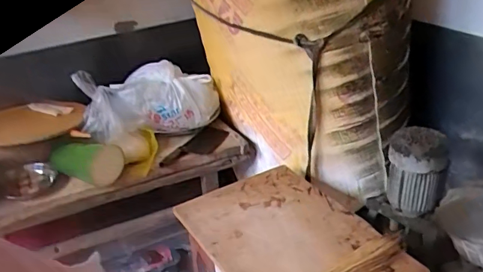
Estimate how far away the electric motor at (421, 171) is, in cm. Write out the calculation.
Edges: (417, 126), (417, 216)
Real size ~ 23.7 cm
Size in the image = 216 - 126 = 90 px
Focal length ~ 480 px
Depth = focal length * real size / size in the image = 480 * 23.7 / 90 = 126.4 cm
